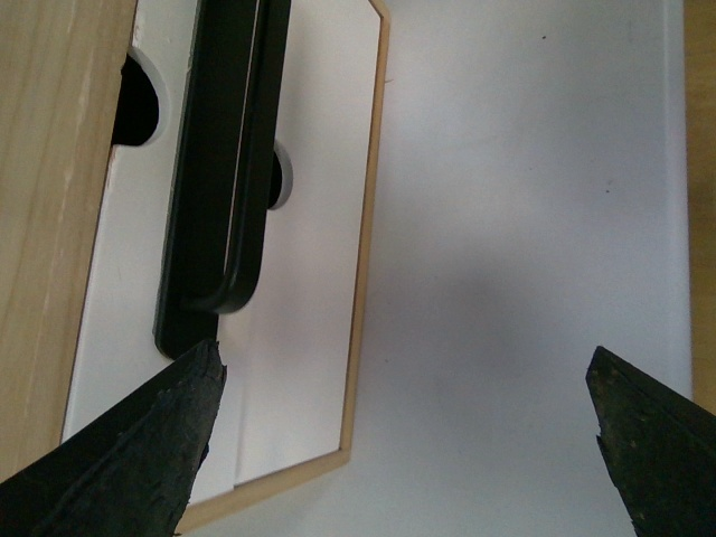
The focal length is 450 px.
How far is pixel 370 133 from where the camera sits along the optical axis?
1.096ft

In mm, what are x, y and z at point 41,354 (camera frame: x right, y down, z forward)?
(-106, 27, 148)

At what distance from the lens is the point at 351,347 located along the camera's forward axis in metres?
0.31

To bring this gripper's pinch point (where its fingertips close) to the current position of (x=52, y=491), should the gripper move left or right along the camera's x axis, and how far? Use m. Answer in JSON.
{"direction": "left", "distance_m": 0.050}

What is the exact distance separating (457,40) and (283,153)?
0.17 m

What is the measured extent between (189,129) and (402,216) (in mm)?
175

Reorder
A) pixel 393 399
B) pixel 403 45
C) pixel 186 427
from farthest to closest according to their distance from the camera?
1. pixel 403 45
2. pixel 393 399
3. pixel 186 427

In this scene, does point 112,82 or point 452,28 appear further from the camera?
point 452,28

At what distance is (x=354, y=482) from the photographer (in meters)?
0.31

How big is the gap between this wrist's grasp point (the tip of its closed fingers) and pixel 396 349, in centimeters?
21.2

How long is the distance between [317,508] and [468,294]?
0.19 metres

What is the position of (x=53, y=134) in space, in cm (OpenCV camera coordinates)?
(-11.3, -5.2, 16.3)

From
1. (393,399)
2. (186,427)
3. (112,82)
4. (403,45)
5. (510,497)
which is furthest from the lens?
(403,45)

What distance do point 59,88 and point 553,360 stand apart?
0.888 ft

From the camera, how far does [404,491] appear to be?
0.29 meters

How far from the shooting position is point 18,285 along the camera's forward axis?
0.16 m

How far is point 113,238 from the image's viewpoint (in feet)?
0.54

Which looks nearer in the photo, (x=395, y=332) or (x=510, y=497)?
(x=510, y=497)

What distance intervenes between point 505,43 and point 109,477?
33.2 centimetres

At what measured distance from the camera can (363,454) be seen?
0.31 metres

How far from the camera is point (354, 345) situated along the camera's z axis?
0.32 m

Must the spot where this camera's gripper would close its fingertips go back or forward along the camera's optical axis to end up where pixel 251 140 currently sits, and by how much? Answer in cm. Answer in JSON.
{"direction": "forward", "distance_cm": 7.2}

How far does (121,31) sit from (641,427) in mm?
201

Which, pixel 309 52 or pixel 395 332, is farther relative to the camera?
pixel 395 332

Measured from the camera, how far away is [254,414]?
0.758ft

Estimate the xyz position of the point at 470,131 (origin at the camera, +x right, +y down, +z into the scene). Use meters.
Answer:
(0.078, -0.099, 0.306)

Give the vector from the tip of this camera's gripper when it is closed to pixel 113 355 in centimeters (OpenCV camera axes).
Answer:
(-10.0, 0.9, 6.3)
